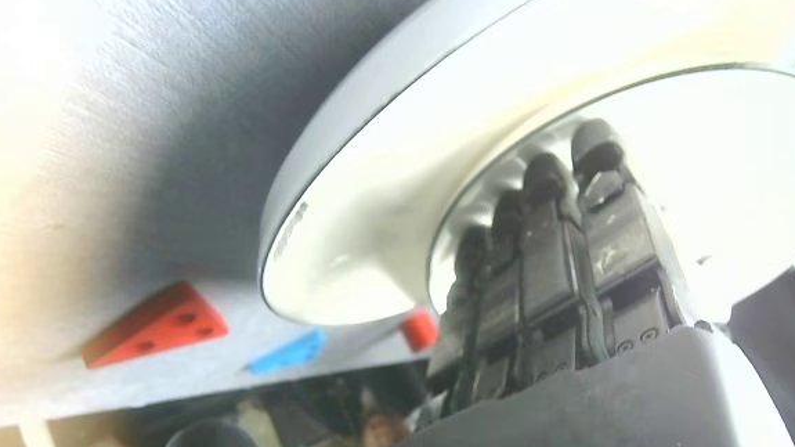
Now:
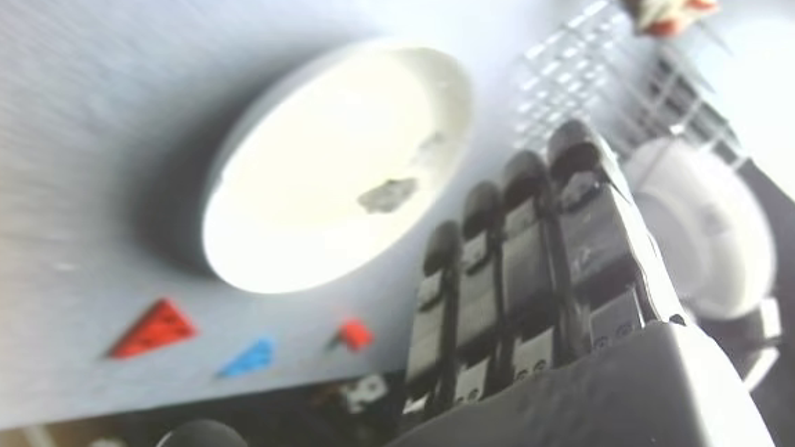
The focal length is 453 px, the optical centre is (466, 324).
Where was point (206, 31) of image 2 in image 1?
out of view
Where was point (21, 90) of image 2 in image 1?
out of view
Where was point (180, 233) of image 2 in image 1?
[229, 189]
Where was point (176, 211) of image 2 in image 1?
[228, 146]
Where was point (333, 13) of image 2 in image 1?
out of view
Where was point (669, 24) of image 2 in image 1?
out of view
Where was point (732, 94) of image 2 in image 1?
out of view
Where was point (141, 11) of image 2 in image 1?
out of view
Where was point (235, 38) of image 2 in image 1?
out of view
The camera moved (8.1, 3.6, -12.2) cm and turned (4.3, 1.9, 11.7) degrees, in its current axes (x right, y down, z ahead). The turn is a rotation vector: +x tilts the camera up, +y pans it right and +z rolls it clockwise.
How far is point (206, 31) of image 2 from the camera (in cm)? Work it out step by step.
Same point in image 1: out of view, so can't triangulate
Estimated depth ≈ 17.5 cm
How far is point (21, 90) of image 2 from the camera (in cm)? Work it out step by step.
Same point in image 1: out of view, so can't triangulate
Estimated depth ≈ 14.6 cm
